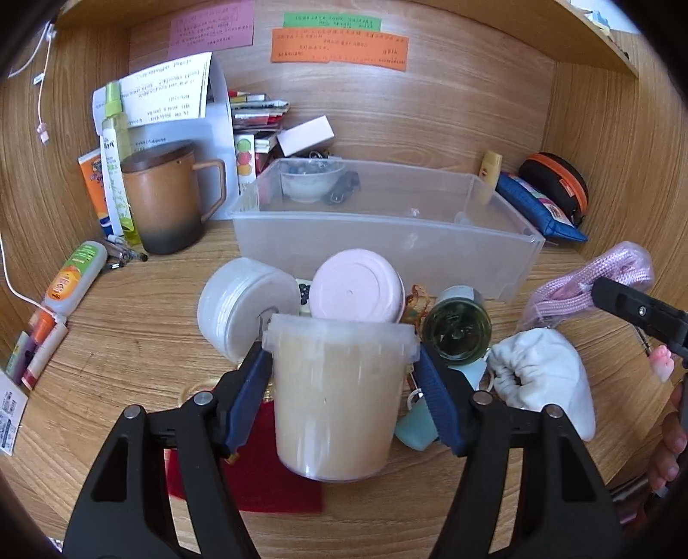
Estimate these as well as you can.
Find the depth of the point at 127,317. 178 mm.
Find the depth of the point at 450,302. 140 mm.
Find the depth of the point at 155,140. 234 mm.
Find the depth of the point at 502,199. 234 mm.
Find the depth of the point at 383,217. 175 mm.
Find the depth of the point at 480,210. 283 mm.
